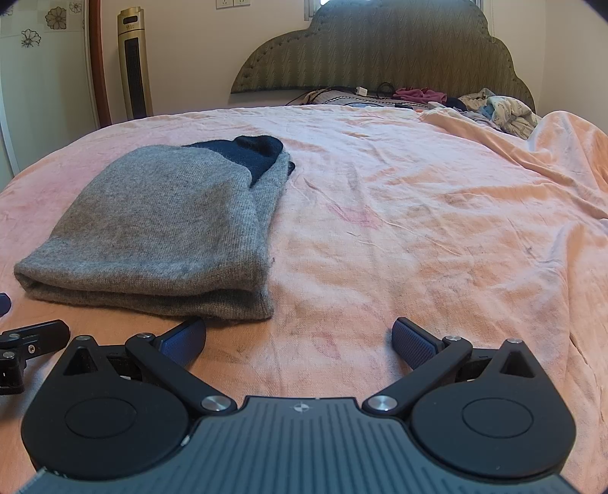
<question>In this picture, how far from the camera is the padded headboard @ x=380, y=49 in cm? A rough figure will do.</question>
<answer>114</answer>
<question>What's the depth to the spot at pixel x=158, y=138 in cm? A rough figure will do.</question>
<answer>47</answer>
<question>Checking: how far is the padded headboard @ x=380, y=49 from the spot at pixel x=211, y=252 in cm? A rough figure will do.</question>
<answer>152</answer>
<question>What is the distance between the camera and the spot at pixel x=299, y=40 in cm? A rough figure will do.</question>
<answer>109</answer>
<question>When you look at this picture and think about how far things are from the camera, which would you say is nearer, the spot at pixel x=211, y=252 or the spot at pixel x=187, y=148?</question>
<answer>spot at pixel x=211, y=252</answer>
<question>Which sits closer to the camera, the spot at pixel x=319, y=182 or the spot at pixel x=247, y=98, in this frame?</question>
<answer>spot at pixel x=319, y=182</answer>
<question>What's the camera's distance to the spot at pixel x=195, y=295 in cm? A rough figure will do.</question>
<answer>14</answer>
<question>Distance, the spot at pixel x=319, y=182 to the spot at pixel x=247, y=98 in cm? A rough figure will do.</question>
<answer>125</answer>
